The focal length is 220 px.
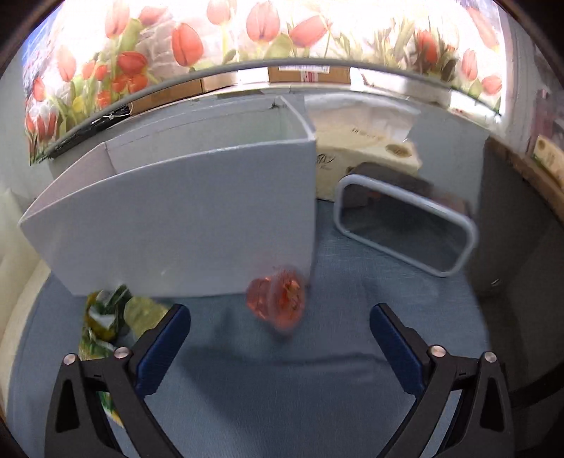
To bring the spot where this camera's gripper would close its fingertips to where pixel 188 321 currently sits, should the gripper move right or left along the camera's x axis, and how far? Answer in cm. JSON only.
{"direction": "left", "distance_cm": 4.9}

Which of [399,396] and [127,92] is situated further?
[127,92]

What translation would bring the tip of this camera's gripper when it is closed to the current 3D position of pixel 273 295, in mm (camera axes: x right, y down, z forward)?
(-4, -3, 6)

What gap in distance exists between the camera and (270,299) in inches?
5.30

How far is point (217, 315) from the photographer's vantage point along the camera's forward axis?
16.1 cm

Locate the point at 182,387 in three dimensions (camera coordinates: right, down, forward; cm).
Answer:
(-6.8, 10.3, 11.7)

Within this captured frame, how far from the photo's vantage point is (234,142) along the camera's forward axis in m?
0.269

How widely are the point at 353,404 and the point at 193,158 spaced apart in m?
0.168

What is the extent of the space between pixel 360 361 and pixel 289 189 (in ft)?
0.397

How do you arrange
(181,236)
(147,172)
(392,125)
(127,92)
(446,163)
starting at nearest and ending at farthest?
(147,172) → (181,236) → (392,125) → (127,92) → (446,163)

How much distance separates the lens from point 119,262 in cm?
13.4

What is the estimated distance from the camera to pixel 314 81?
1.431 feet

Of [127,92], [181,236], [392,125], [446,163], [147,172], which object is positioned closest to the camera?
[147,172]

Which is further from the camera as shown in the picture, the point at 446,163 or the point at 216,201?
the point at 446,163

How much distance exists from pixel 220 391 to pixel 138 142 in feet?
1.069

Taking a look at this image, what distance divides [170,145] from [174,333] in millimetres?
271

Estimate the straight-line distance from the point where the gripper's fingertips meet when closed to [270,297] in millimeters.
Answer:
9

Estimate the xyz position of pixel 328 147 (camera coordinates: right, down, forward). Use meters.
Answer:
(0.053, -0.101, 0.210)

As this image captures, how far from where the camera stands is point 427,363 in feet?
0.181

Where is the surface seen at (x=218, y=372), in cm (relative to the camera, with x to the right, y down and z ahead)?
(-4.1, 9.0, 12.8)

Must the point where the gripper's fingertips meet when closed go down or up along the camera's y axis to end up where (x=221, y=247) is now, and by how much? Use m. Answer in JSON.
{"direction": "up", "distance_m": 0.034}

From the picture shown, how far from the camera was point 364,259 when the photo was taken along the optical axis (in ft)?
0.627

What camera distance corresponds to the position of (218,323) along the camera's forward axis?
6.14 inches

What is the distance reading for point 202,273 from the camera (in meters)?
0.150

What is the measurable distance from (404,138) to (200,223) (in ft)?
0.774

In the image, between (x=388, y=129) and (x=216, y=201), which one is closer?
(x=216, y=201)

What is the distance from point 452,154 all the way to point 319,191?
1.224 feet
